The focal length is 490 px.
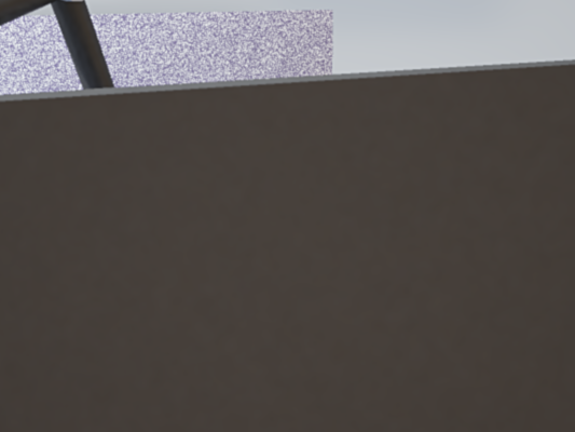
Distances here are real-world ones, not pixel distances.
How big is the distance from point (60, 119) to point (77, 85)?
4.063 feet

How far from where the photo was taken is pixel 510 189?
0.268m

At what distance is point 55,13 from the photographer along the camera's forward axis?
821 mm

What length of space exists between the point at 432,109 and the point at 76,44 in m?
0.775

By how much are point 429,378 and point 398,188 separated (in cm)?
13.1

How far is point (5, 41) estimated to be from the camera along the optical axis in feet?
4.000

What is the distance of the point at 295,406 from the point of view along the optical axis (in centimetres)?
27.6

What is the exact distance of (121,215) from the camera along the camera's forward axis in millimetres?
209

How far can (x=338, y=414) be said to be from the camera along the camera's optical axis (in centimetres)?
28.8

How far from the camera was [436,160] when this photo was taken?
0.810 feet

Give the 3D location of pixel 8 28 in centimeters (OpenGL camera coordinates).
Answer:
(-67.5, 45.2, -121.2)

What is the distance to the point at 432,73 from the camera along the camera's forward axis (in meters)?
0.229

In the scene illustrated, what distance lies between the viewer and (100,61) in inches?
34.24

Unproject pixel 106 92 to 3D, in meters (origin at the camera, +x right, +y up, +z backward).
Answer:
(-0.071, 0.049, -0.196)

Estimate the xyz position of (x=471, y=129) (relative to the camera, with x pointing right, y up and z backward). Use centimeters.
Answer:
(9.3, 4.4, -24.7)

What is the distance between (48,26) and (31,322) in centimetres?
123.9
